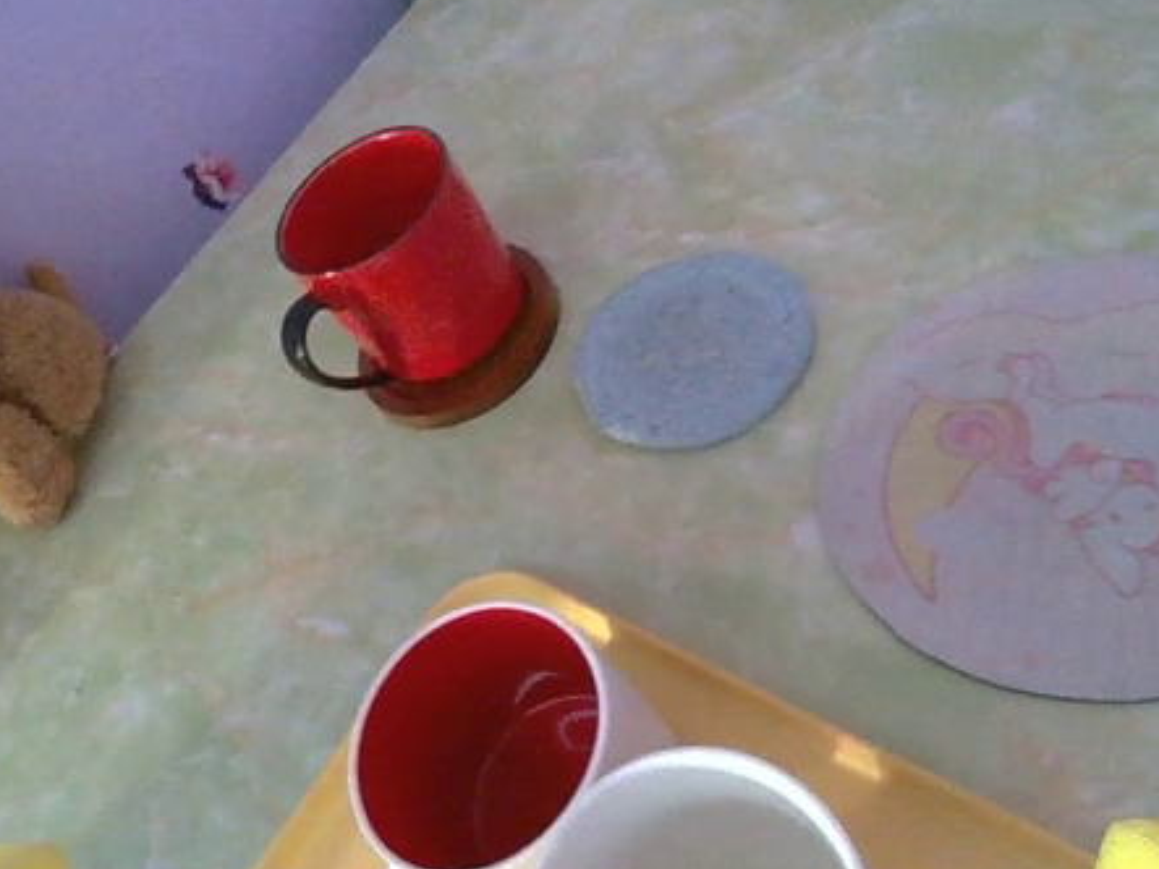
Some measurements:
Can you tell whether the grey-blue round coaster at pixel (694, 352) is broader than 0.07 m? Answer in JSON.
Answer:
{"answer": true}
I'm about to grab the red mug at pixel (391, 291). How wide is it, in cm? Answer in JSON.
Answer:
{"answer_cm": 10.4}
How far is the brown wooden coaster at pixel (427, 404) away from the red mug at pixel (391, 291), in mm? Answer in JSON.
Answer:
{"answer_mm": 66}
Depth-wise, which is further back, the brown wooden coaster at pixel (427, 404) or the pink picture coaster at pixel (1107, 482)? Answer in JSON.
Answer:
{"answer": "brown wooden coaster"}
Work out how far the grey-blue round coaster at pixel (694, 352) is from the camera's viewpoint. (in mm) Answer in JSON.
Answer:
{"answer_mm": 442}
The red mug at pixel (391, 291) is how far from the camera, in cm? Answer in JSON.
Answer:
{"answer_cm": 43.7}
